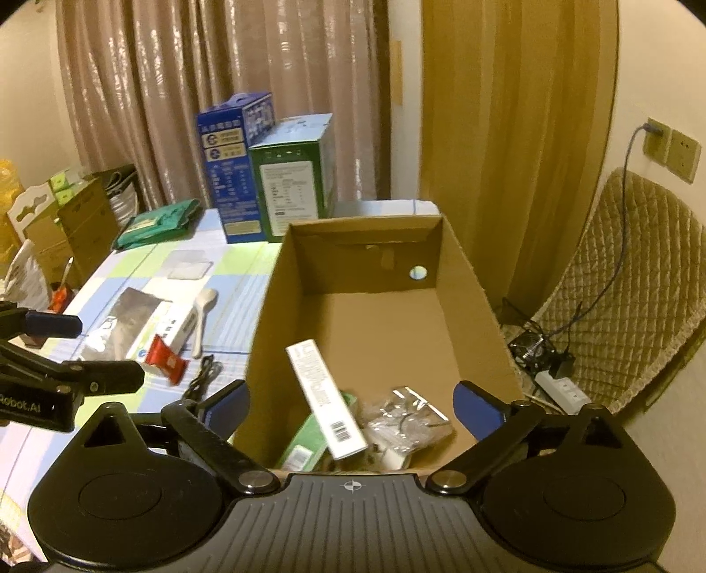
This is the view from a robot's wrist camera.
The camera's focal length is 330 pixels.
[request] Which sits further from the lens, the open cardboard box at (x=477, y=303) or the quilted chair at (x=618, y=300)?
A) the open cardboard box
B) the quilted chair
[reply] B
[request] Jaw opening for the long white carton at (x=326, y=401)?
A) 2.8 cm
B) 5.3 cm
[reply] A
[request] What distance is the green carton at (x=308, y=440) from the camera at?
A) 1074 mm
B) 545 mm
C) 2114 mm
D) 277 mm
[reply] D
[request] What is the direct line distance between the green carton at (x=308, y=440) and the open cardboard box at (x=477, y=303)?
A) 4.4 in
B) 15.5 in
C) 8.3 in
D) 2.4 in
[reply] C
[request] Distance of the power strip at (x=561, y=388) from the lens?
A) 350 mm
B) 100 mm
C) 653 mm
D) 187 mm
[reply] C
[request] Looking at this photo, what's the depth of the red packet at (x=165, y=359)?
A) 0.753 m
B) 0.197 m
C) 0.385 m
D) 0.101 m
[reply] C
